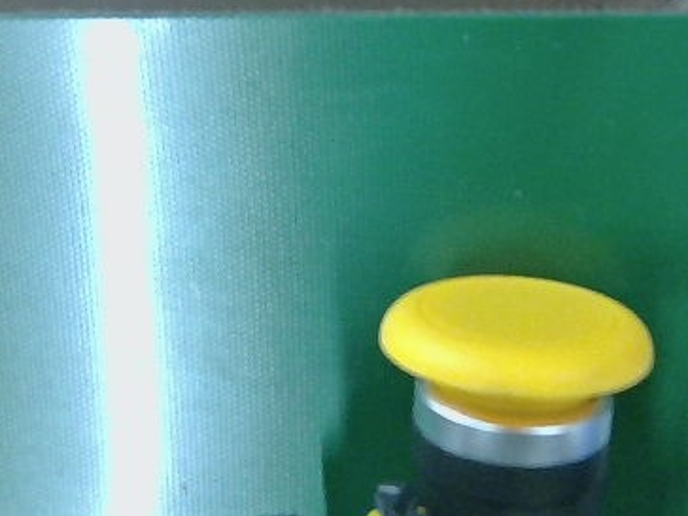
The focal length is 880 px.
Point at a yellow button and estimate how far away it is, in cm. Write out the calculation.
Pixel: (518, 350)
Opposite edges: (384, 349), (653, 349)
Span in the image = 653 - 384 = 269 px
Real span ≈ 4.1 cm
Depth = focal length × real span / span in the image = 880 × 4.1 / 269 = 13.4 cm
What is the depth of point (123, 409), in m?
0.158
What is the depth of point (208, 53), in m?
0.145
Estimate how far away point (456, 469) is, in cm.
13.0
